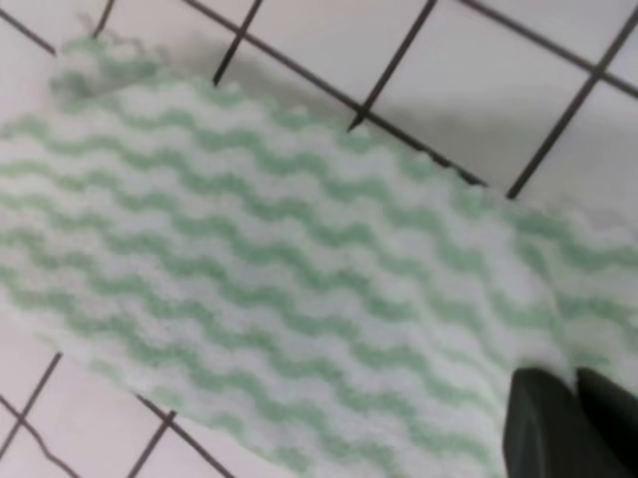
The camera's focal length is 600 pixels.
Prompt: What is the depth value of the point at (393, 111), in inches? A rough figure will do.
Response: 7 in.

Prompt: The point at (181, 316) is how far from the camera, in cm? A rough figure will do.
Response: Approximately 18 cm.

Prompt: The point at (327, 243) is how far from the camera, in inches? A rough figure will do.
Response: Its depth is about 7 in.

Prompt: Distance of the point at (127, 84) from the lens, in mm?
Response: Close to 199 mm.

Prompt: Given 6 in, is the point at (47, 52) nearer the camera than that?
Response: No.

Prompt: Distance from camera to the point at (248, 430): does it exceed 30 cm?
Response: No.

